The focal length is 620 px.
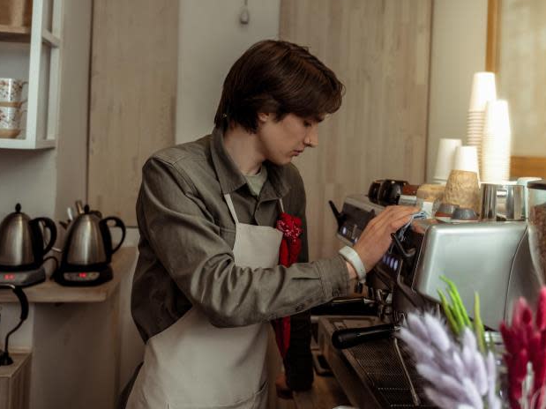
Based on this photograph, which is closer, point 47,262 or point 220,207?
point 220,207

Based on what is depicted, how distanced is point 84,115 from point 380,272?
173 cm

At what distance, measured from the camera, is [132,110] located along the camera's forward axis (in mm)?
2743

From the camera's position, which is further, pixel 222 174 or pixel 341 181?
pixel 341 181

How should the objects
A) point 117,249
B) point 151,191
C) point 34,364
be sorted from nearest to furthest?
point 151,191 < point 34,364 < point 117,249

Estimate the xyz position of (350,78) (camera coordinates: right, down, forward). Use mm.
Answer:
(351, -567, 2783)

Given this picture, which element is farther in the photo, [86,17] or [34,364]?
[86,17]

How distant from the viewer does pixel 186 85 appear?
9.05ft

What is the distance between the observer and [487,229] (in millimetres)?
1001

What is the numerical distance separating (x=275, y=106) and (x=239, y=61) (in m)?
0.16

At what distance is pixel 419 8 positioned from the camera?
2784 mm

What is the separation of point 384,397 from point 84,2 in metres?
2.07

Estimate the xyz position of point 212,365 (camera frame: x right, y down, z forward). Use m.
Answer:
(-0.14, 0.37, 1.44)

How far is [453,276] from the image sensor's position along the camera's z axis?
996mm

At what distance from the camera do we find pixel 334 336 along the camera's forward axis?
1426 mm

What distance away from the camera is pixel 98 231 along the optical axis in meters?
2.21

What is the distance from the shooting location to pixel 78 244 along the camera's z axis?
213 centimetres

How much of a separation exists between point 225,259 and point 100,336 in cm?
152

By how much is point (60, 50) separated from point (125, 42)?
0.54 metres

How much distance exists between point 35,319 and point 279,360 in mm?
976

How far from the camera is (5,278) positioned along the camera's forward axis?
200cm

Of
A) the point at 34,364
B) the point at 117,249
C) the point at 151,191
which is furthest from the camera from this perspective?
the point at 117,249

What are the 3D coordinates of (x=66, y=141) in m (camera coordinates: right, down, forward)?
(-0.78, -0.24, 2.39)
